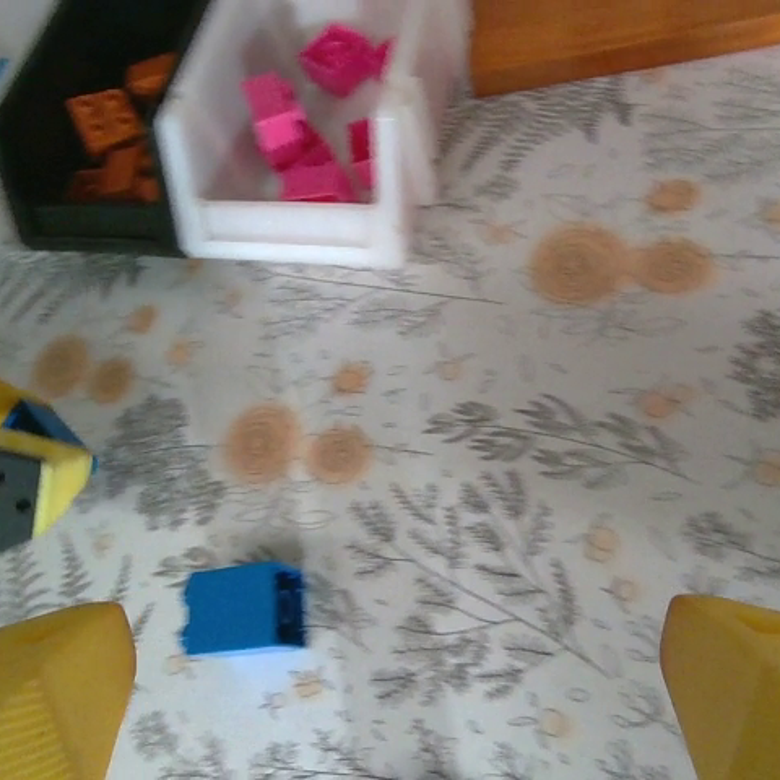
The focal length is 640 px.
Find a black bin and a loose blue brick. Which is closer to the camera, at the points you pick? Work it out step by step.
Black bin: at (93, 220), depth ≈ 35.0 cm
Loose blue brick: at (242, 610), depth ≈ 24.4 cm
Depths: 24.4 < 35.0
Closer: loose blue brick
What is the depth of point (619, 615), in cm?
23.5
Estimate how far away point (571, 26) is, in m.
0.34
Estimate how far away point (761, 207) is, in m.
0.28
